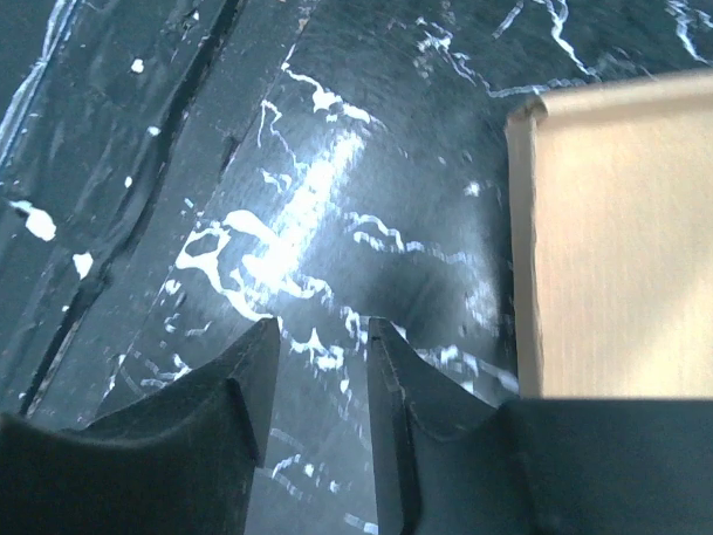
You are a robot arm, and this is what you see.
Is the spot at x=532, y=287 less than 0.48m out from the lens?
yes

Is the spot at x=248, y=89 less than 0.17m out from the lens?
no

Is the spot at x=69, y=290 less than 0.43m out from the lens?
yes

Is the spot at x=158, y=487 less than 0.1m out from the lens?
yes

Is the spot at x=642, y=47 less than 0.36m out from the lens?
yes

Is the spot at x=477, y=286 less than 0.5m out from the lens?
yes

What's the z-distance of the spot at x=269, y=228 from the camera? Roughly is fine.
about 0.23m

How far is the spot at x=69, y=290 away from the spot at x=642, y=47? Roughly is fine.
about 0.28m

